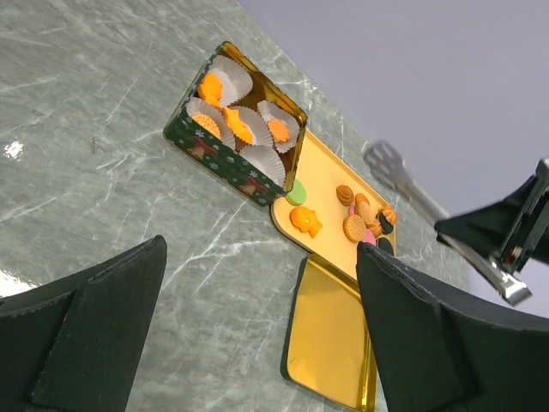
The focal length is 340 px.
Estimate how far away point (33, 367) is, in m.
0.069
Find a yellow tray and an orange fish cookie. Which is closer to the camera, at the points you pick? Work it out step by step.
Yellow tray: at (321, 171), depth ≈ 60.2 cm
Orange fish cookie: at (304, 218), depth ≈ 49.7 cm
Compare the depths: 49.7 < 60.2
Closer to the camera: orange fish cookie
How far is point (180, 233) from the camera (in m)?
0.372
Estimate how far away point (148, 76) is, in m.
0.418
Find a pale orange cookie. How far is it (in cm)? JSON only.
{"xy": [353, 223], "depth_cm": 58.5}
